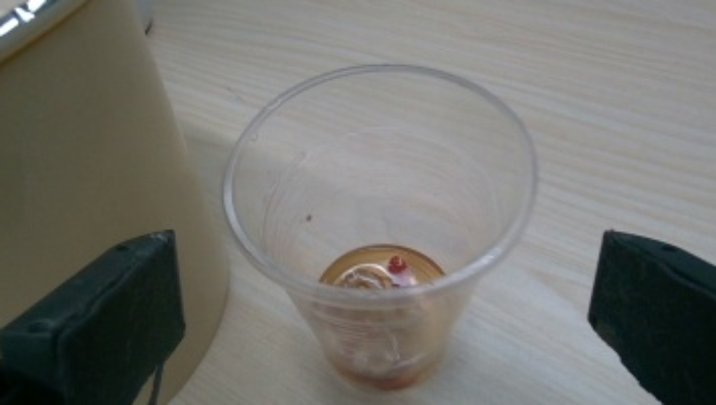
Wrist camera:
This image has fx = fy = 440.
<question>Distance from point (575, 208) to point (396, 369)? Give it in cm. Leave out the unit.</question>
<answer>11.4</answer>
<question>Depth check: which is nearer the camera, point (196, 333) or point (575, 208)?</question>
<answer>point (196, 333)</answer>
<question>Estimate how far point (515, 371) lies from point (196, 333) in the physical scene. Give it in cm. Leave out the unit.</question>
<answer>11.8</answer>
